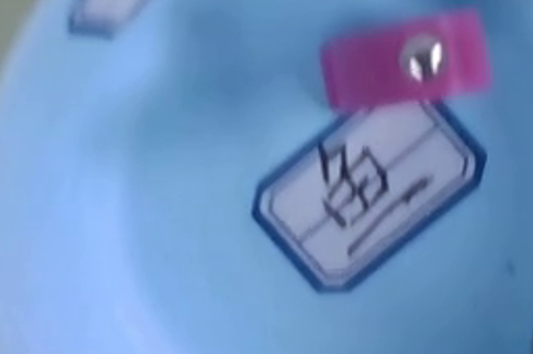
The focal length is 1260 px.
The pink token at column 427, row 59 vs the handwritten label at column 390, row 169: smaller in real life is the pink token.
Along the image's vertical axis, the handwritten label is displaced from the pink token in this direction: down.
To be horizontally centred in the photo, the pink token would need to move left.
